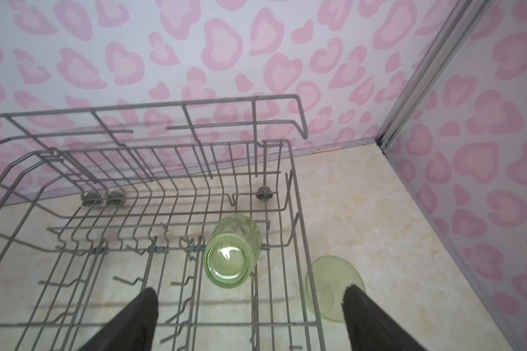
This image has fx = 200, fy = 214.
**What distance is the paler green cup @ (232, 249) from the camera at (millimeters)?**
The paler green cup @ (232, 249) sits about 260 mm away.

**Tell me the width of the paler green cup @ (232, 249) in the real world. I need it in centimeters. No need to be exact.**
Best guess: 6 cm.

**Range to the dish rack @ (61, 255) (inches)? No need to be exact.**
Roughly 15 in.

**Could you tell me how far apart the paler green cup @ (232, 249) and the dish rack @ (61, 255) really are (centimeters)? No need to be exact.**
About 36 cm, straight-line.

